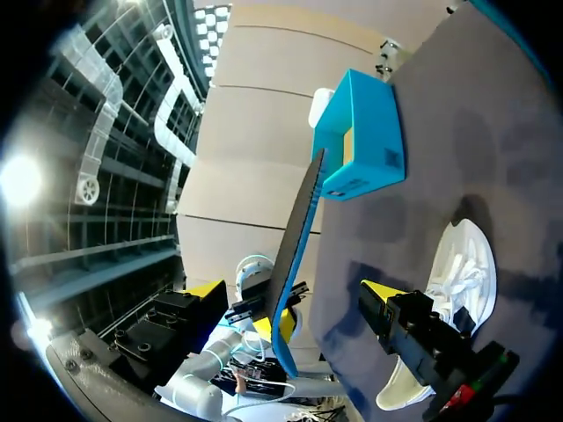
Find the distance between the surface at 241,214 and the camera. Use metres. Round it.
1.6 m
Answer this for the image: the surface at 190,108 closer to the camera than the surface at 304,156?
No
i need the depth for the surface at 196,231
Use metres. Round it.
1.6 m
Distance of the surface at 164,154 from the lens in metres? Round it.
5.5 m
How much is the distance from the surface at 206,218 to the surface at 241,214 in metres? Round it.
0.3 m
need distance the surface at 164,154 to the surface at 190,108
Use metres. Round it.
2.1 m
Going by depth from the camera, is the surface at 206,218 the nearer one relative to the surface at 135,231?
Yes
